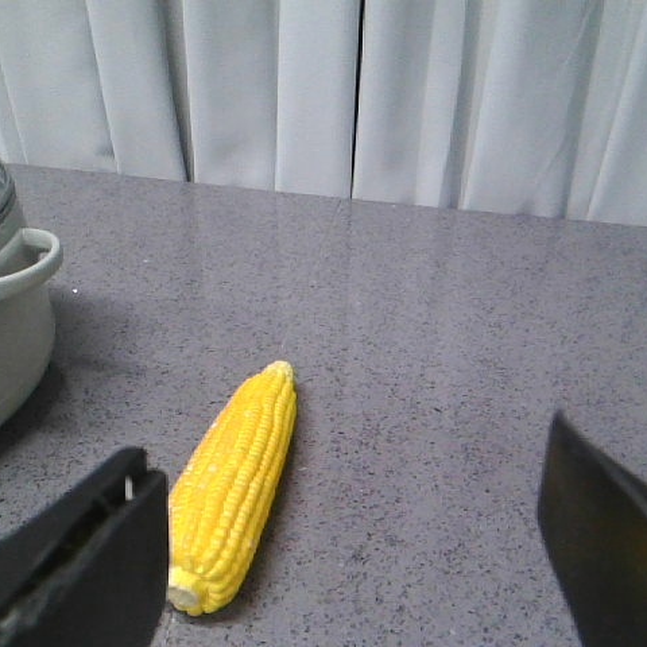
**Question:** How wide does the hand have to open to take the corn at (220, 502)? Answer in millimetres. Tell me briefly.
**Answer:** The physical width of the corn at (220, 502) comes out to 47 millimetres.

